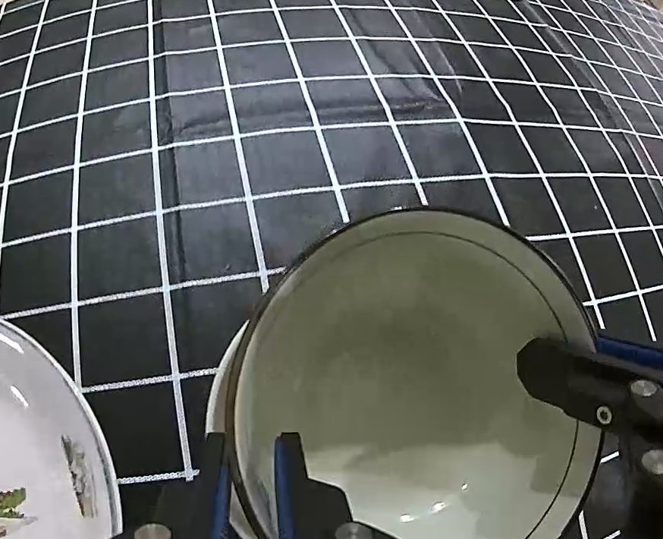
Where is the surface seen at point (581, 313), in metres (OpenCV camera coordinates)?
(0.073, 0.011, 0.120)

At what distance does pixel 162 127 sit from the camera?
27.1cm

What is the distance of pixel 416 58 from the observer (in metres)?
0.334

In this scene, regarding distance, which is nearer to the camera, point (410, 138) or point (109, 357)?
point (109, 357)

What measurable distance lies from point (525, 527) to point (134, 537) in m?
0.112

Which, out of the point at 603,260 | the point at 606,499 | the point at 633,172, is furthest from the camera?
the point at 633,172

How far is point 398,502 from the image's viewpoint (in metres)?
0.137

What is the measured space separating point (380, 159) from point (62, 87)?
0.230 meters

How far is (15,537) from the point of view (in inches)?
5.59

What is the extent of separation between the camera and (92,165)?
0.252 m

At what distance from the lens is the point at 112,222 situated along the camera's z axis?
238 millimetres

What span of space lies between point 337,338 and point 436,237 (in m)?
0.043

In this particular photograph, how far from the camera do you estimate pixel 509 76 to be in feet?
1.136

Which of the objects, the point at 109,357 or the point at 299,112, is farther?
the point at 299,112

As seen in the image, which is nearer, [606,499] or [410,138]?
[606,499]

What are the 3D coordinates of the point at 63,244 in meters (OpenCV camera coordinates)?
(-0.148, -0.017, 0.228)

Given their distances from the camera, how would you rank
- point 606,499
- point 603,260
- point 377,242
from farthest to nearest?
1. point 603,260
2. point 606,499
3. point 377,242

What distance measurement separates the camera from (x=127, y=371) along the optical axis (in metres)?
0.205

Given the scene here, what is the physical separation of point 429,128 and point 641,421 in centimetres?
25.0

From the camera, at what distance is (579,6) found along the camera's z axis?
451 millimetres

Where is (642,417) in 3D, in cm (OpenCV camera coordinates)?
(7.3, 3.0, 8.5)

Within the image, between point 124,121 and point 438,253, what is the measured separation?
0.231m

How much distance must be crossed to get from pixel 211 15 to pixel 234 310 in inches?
10.00
